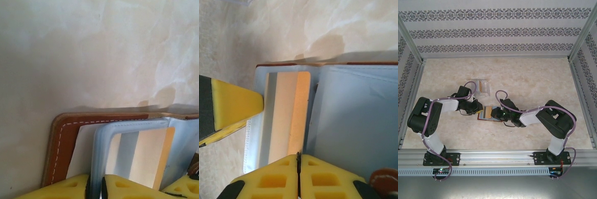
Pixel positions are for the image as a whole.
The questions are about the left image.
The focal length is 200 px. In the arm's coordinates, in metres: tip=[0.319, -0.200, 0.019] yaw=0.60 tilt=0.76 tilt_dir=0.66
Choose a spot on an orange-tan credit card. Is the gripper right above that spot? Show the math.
Orange-tan credit card: at (149, 154)
Going straight down, the gripper lands at: (96, 183)
Gap right in the image: about 0.039 m
Gap up in the image: about -0.001 m
Image right, in the arm's axes = (cos(yaw), sin(yaw)) = (cos(0.60), sin(0.60)) = (0.825, 0.565)
Image up, in the arm's axes = (-sin(yaw), cos(yaw)) = (-0.565, 0.825)
Move = gap right * image right + gap up * image up = 0.039 * (0.825, 0.565) + (-0.001) * (-0.565, 0.825) = (0.033, 0.021) m
New position = tip + move = (0.319, -0.200) + (0.033, 0.021) = (0.352, -0.179) m
Length of the move = sqrt(0.033^2 + 0.021^2) = 0.039 m
Lined up (within 0.02 m)? 0.039 >= 0.02, so no
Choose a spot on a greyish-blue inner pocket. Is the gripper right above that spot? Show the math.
Greyish-blue inner pocket: at (108, 139)
Going straight down, the gripper lands at: (96, 183)
Gap right in the image: about 0.005 m
Gap up in the image: about 0.023 m
Image right, in the arm's axes = (cos(yaw), sin(yaw)) = (cos(0.60), sin(0.60)) = (0.825, 0.565)
Image up, in the arm's axes = (-sin(yaw), cos(yaw)) = (-0.565, 0.825)
Move = gap right * image right + gap up * image up = 0.005 * (0.825, 0.565) + 0.023 * (-0.565, 0.825) = (-0.009, 0.022) m
New position = tip + move = (0.319, -0.200) + (-0.009, 0.022) = (0.310, -0.178) m
Length of the move = sqrt((-0.009)^2 + 0.022^2) = 0.024 m
Lined up (within 0.02 m)? 0.024 >= 0.02, so no
